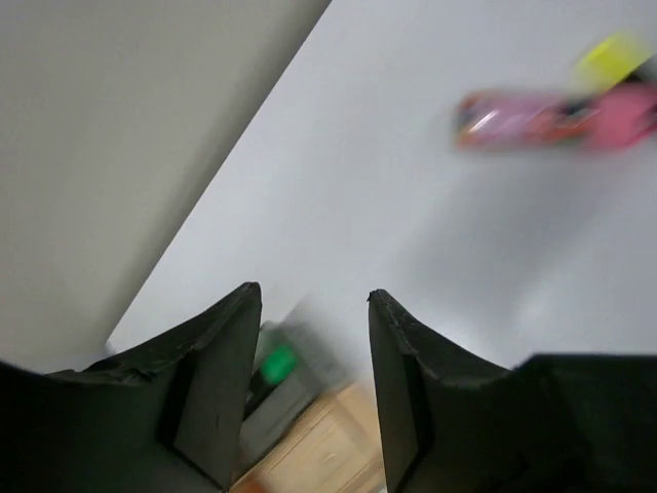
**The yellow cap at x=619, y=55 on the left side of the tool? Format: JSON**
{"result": false}

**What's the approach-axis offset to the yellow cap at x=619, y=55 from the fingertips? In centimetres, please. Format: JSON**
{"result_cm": 23}

